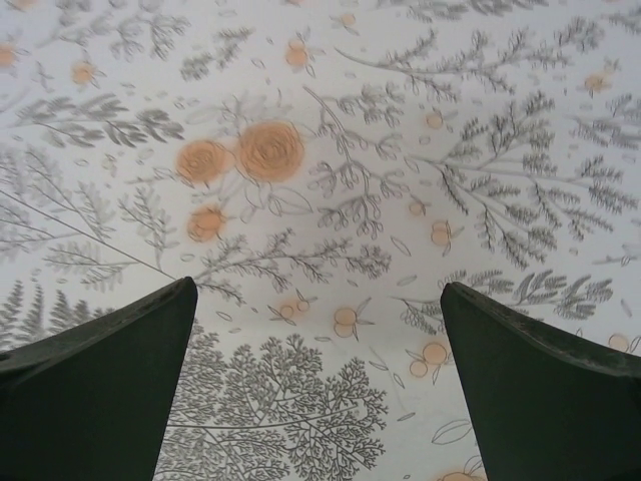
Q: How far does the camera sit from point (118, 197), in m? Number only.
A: 0.228
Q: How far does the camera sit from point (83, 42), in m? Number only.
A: 0.258
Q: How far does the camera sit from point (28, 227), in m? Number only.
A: 0.226
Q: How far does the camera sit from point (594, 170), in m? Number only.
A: 0.215
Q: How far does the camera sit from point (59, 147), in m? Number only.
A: 0.239
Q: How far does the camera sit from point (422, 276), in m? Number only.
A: 0.206
